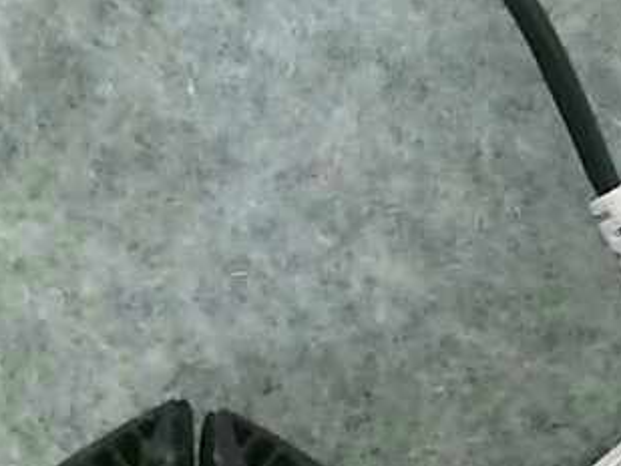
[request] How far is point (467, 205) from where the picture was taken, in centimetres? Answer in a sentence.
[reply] Point (467, 205) has a depth from the camera of 16.5 cm.
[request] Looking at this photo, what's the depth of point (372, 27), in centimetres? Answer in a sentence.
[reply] In this image, the depth of point (372, 27) is roughly 16.6 cm.
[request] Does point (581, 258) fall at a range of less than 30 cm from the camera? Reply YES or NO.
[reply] YES
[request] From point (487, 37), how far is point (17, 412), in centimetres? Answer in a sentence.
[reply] Measured in 3D, the distance from point (487, 37) to point (17, 412) is 10.7 cm.
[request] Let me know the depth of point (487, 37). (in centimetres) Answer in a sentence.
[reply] The depth of point (487, 37) is 17.1 cm.
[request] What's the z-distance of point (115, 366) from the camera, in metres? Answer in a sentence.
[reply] The estimated depth of point (115, 366) from the camera is 0.146 m.
